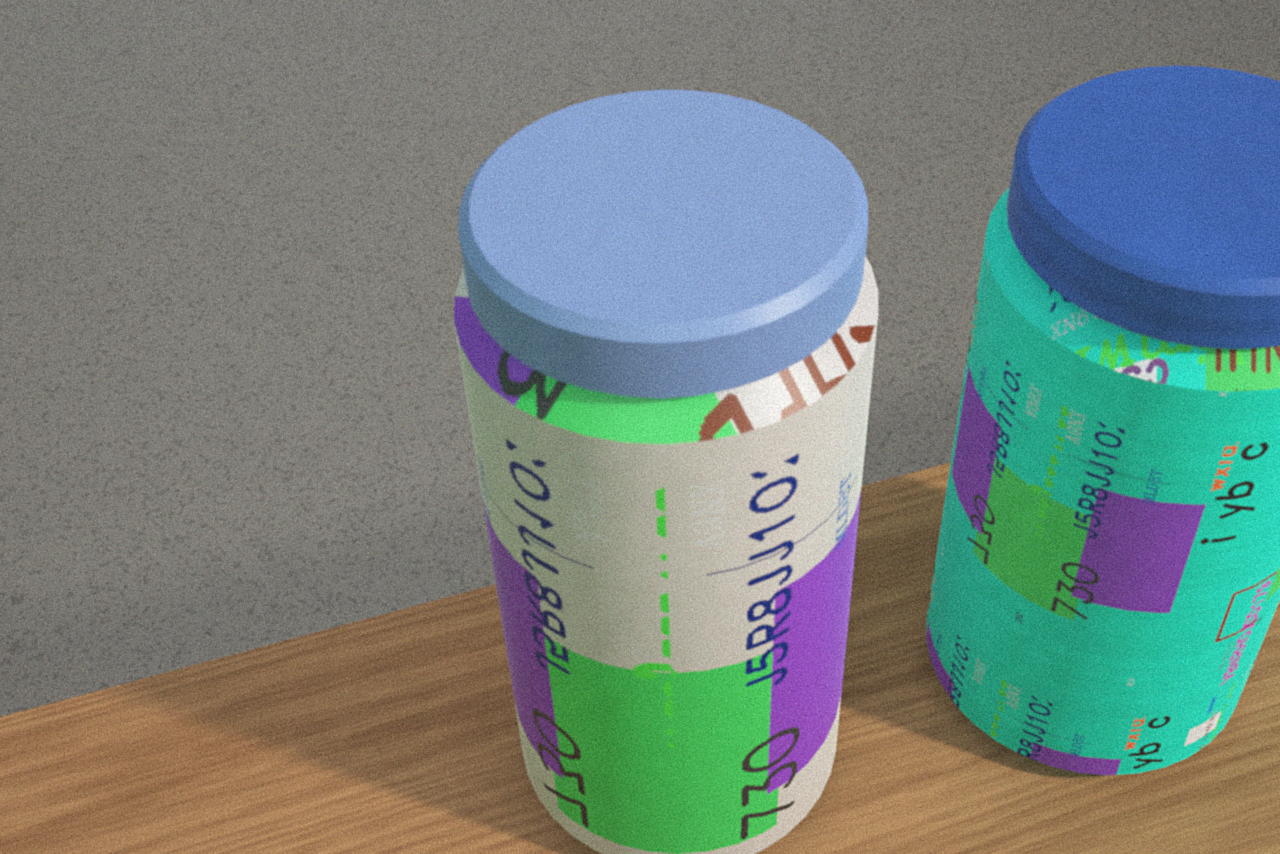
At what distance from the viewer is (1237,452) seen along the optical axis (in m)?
0.27

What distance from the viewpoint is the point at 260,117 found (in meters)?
2.19

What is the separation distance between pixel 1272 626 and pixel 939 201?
167.1 centimetres

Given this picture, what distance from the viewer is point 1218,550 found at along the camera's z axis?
28.4 centimetres

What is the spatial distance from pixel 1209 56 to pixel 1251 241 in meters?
2.14

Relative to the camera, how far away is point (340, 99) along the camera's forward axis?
2211 millimetres

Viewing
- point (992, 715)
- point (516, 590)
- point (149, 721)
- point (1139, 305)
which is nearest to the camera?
point (1139, 305)

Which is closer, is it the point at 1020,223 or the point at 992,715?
the point at 1020,223

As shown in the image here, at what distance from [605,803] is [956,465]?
100 mm

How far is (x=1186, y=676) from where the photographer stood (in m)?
0.31

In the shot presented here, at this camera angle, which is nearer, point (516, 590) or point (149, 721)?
point (516, 590)

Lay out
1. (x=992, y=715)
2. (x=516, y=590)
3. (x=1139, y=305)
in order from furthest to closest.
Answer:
(x=992, y=715), (x=516, y=590), (x=1139, y=305)

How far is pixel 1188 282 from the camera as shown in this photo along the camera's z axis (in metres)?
0.25

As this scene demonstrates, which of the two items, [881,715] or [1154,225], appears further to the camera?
[881,715]

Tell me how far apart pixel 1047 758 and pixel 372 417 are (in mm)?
1462

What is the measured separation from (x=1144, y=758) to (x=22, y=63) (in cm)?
231.5

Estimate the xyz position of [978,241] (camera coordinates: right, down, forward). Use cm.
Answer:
(42.3, -23.2, 193.0)

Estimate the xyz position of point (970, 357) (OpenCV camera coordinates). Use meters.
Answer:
(0.064, -0.014, 0.301)

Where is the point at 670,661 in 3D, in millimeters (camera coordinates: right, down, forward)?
(5, 41, 273)

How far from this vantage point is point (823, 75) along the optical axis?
221.0 centimetres

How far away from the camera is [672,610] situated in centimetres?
26.3

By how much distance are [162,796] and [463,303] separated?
0.523 feet

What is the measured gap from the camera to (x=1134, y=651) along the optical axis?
1.004 ft
